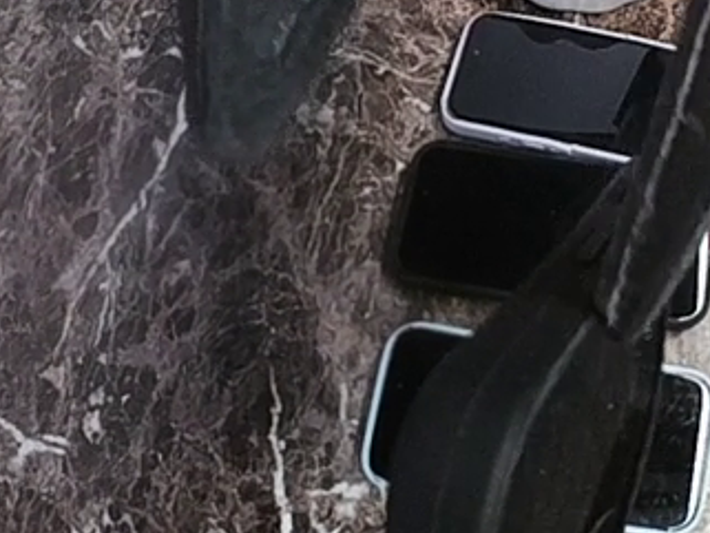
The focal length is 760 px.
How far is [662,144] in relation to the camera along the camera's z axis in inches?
2.88

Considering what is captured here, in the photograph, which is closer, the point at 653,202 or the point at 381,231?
the point at 653,202

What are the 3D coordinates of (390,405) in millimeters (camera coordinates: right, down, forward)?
(15, 61, 331)

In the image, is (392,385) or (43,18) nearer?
(392,385)

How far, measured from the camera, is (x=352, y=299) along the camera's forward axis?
14.30 inches

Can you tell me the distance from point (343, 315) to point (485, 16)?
0.176m

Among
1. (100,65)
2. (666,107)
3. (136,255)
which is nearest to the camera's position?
(666,107)

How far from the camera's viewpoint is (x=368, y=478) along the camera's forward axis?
333mm

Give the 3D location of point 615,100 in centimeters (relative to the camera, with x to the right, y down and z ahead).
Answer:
(13.1, -8.3, 36.0)

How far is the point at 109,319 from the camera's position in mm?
383

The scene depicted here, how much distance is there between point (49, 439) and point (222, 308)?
11.5cm

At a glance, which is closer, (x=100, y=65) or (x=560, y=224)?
(x=560, y=224)

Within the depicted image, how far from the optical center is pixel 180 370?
36.6 cm

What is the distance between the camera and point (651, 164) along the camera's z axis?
7.5cm

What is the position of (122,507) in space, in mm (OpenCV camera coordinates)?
(-114, 118, 348)

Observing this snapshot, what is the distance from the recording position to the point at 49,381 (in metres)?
0.377

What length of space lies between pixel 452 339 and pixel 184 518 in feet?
0.498

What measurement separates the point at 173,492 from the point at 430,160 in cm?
20.3

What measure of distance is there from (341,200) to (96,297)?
0.140m

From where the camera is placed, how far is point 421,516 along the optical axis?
0.225ft

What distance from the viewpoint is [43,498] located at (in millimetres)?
356

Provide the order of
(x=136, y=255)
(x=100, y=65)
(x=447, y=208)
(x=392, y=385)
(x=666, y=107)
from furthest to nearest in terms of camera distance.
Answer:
(x=100, y=65) > (x=136, y=255) > (x=447, y=208) > (x=392, y=385) > (x=666, y=107)
